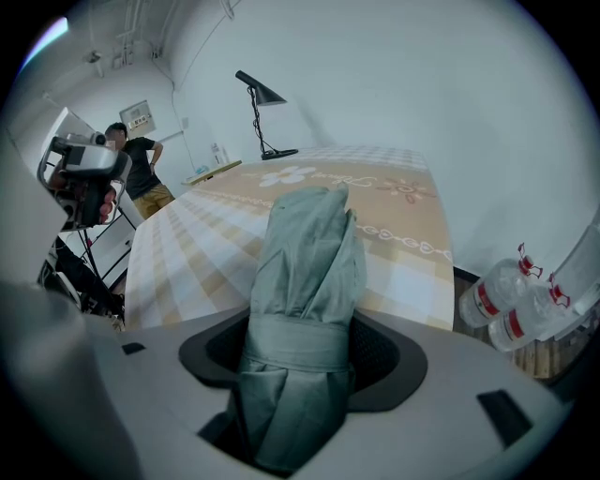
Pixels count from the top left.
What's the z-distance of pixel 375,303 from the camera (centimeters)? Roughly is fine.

11

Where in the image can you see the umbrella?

306,281

